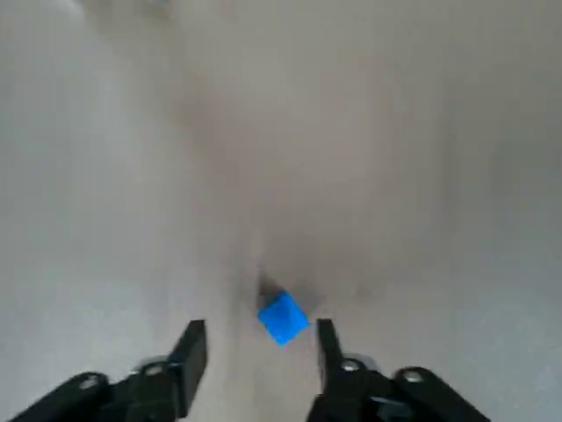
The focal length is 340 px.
How far away along the pointing direction is the small blue cube at (284,318) from the gripper fingertips? -> ~28 millimeters
How far to the left or right of where the gripper is pointing is the small blue cube at (284,318)? -> right by 9 millimeters
